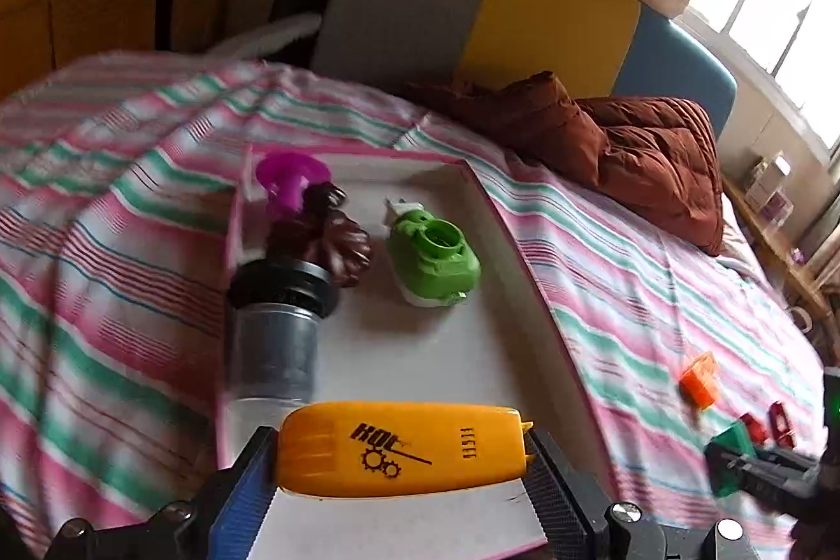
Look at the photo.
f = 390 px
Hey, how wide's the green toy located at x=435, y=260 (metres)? Roughly 0.048 metres.
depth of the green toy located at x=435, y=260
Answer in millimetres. Roughly 225 millimetres.
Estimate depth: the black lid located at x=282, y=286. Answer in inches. Roughly 6.8 inches.
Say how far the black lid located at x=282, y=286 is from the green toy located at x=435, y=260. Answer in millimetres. Roughly 93 millimetres.
